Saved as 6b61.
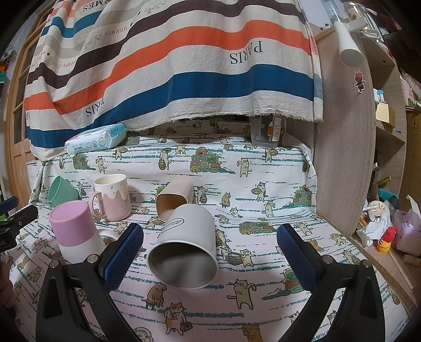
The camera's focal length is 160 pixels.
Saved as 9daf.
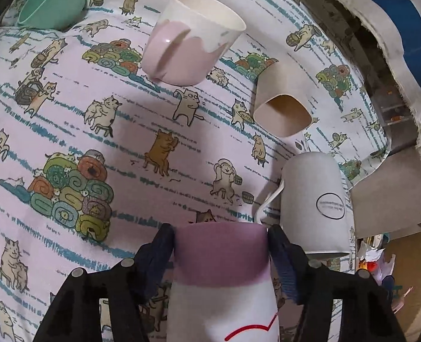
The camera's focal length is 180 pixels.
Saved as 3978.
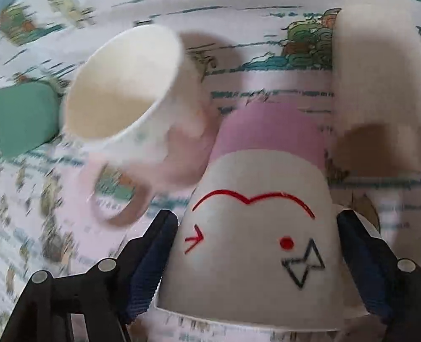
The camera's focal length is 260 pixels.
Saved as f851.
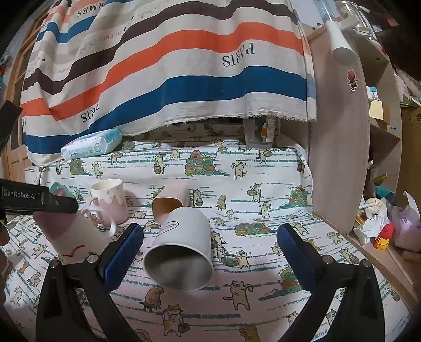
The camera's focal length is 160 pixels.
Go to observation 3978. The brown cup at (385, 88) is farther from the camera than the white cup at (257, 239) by 0.02 m.
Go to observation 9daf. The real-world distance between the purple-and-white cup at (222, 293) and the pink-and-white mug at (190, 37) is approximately 0.19 m.
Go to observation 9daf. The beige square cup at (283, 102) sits 0.26 m from the camera.
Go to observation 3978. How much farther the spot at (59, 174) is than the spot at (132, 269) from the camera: 0.17 m.
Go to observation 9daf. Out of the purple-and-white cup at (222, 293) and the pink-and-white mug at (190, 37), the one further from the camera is the pink-and-white mug.
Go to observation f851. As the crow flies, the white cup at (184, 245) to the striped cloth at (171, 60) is 0.39 m.
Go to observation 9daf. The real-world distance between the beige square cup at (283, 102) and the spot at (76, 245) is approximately 0.31 m.
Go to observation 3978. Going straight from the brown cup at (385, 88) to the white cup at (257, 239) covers 0.10 m.
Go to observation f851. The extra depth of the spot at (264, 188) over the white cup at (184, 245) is 0.27 m.
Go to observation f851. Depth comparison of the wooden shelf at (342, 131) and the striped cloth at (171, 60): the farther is the striped cloth.
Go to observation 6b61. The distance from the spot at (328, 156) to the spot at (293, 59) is 0.26 m.
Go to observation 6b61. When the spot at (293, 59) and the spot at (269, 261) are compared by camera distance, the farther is the spot at (293, 59).
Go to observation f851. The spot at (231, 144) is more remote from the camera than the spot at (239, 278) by 0.26 m.
